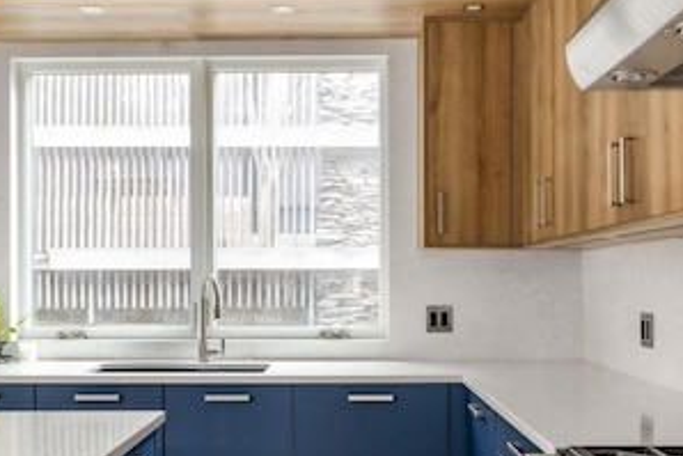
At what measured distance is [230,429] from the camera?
3.41 meters

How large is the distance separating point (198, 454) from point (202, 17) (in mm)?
1709

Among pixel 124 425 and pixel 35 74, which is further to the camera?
pixel 35 74

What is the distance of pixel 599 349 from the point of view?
3.76m

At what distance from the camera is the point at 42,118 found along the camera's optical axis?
420 cm

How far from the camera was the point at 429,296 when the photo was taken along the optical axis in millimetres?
4039

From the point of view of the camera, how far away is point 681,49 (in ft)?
5.05

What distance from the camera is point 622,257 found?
11.4 feet

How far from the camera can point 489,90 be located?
3.73 m

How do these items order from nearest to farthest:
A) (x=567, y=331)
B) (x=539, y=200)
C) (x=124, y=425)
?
(x=124, y=425) → (x=539, y=200) → (x=567, y=331)

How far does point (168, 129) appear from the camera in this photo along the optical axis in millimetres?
4179

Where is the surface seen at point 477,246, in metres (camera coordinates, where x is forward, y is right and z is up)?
(3.72, 0.54, -0.08)

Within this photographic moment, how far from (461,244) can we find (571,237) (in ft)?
2.54

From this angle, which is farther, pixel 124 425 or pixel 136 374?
pixel 136 374

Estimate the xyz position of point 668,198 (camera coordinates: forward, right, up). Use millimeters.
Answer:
(2104, 729, 64)

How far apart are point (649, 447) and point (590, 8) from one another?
1.31 m

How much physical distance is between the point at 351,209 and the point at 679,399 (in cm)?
184

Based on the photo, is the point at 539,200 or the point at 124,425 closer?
the point at 124,425

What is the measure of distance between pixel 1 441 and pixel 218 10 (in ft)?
7.06

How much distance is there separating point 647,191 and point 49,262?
2.82 m

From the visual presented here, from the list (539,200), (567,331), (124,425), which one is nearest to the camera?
(124,425)

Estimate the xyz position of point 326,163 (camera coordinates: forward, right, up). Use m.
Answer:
(4.16, -0.07, 0.28)

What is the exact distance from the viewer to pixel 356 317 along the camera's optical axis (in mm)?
4131
